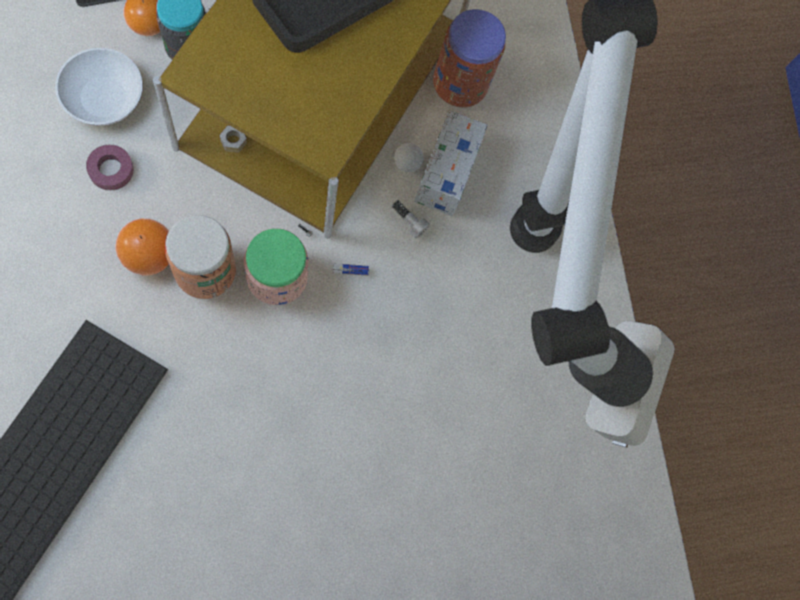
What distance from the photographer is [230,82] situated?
1206mm

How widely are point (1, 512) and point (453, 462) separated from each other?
587 millimetres

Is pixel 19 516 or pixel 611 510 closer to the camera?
pixel 19 516

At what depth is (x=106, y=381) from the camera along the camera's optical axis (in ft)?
4.19

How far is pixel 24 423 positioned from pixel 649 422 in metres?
0.79

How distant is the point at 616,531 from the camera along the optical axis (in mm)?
1316

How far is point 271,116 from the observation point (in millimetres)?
1200

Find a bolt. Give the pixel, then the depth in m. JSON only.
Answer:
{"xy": [411, 219], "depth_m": 1.379}

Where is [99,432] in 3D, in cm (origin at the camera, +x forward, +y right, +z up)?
(126.2, -39.3, -17.3)

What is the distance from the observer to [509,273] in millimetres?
1398

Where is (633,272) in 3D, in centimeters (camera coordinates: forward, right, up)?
(221.0, 53.5, 6.3)

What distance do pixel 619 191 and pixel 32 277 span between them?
1403mm

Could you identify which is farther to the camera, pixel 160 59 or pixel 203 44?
pixel 160 59

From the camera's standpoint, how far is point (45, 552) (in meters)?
1.23

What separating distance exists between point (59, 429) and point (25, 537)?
0.14 meters

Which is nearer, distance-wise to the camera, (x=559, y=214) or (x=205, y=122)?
(x=559, y=214)

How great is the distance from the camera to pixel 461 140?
1369 millimetres

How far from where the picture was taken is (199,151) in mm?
1381
